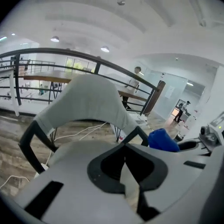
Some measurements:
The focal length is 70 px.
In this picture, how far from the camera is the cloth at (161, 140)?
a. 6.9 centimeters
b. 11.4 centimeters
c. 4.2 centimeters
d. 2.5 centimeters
b. 11.4 centimeters

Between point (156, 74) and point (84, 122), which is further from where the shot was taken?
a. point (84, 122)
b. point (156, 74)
b. point (156, 74)

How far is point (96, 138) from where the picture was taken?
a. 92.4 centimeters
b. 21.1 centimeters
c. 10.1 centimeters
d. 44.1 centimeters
a. 92.4 centimeters

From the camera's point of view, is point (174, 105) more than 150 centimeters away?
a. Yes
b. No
a. Yes

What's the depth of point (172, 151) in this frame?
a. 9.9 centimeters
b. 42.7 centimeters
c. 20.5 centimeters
a. 9.9 centimeters

